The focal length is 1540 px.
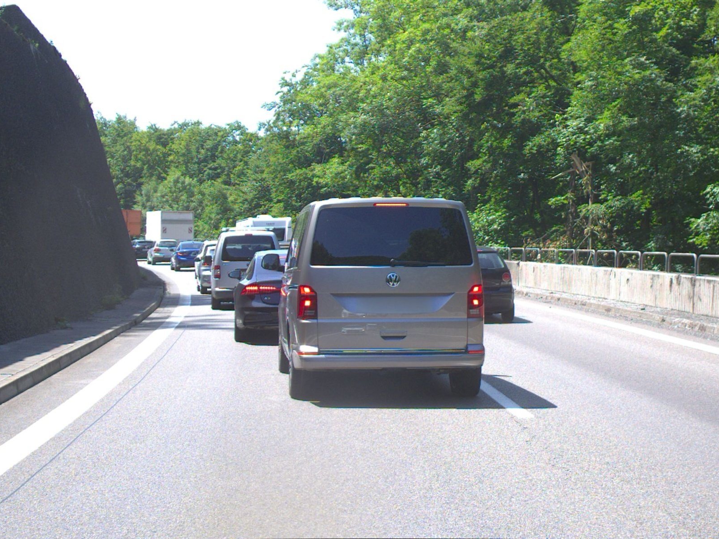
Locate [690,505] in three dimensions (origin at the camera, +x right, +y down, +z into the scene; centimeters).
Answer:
(195, 138, 906)

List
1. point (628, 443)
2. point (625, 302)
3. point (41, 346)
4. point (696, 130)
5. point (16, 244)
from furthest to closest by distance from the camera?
1. point (696, 130)
2. point (625, 302)
3. point (16, 244)
4. point (41, 346)
5. point (628, 443)

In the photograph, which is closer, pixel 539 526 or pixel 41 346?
pixel 539 526

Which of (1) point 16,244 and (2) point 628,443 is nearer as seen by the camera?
(2) point 628,443

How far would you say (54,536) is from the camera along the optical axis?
7.96 metres

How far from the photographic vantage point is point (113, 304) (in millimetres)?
31411

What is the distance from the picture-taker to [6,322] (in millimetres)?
19959

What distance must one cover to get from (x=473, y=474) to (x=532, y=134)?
54.4 meters

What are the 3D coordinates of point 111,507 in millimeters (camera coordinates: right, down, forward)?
(-1438, 1368, 8939)

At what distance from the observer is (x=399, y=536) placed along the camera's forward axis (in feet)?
26.3

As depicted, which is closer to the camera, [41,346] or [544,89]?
[41,346]

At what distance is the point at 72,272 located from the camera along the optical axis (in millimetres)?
26662

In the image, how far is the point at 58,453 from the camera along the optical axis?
1111 cm

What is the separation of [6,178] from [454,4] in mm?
49474

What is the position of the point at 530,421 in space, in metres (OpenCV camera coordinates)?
(1.49, 1.31, 13.35)

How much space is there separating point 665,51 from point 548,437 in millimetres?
35449

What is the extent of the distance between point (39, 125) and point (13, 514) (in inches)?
800

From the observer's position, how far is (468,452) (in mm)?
11348

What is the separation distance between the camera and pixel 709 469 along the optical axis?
35.1 ft

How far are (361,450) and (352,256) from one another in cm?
279

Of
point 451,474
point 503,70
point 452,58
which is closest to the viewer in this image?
point 451,474

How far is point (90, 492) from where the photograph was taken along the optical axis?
30.7 ft

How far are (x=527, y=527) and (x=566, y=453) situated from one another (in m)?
3.06
